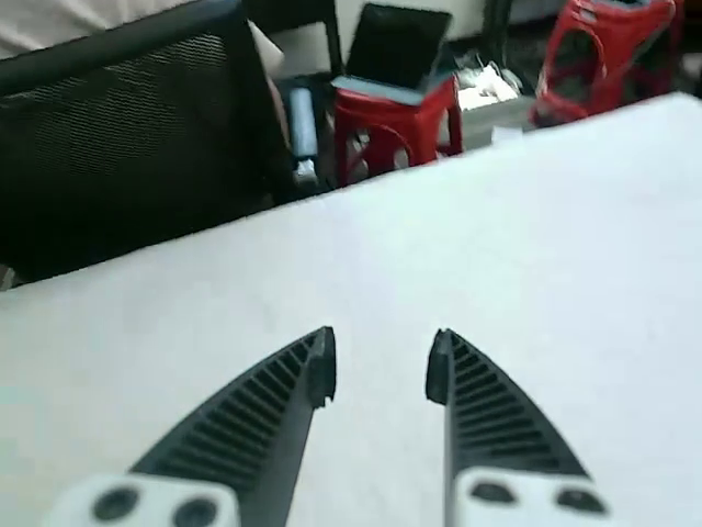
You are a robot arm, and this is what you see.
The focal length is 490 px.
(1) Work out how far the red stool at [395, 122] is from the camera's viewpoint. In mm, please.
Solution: 1240 mm
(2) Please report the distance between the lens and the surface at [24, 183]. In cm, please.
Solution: 51.4 cm
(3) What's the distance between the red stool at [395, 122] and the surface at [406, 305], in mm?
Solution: 950 mm
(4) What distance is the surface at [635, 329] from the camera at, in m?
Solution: 0.335 m
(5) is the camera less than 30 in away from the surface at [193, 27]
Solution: yes
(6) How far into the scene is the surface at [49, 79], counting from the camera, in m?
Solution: 0.408 m
